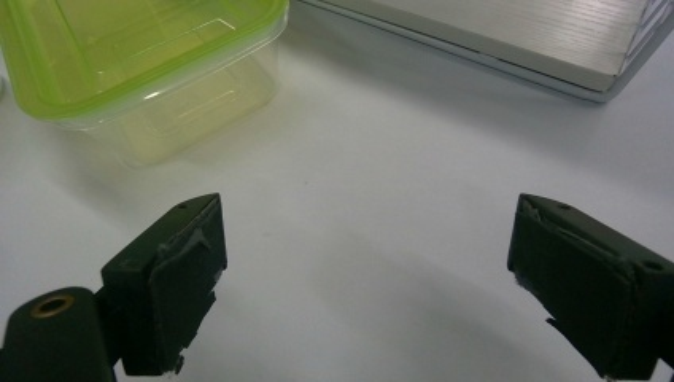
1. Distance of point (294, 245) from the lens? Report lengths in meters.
0.140
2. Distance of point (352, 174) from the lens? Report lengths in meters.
0.156
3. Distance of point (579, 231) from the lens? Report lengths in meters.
0.070
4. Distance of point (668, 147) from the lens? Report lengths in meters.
0.151
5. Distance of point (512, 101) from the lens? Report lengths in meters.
0.170
